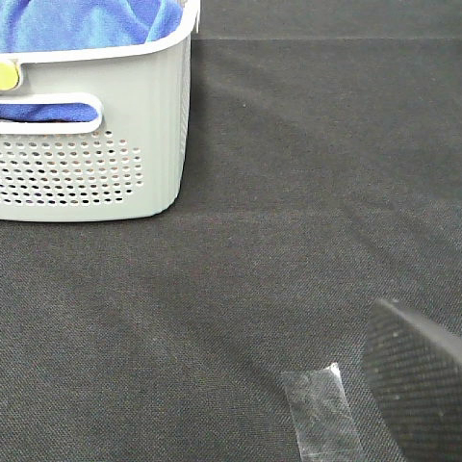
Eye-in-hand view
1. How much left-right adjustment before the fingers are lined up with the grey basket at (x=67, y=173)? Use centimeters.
Left 9.6 cm.
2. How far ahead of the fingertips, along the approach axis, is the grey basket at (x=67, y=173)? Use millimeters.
~306 mm.
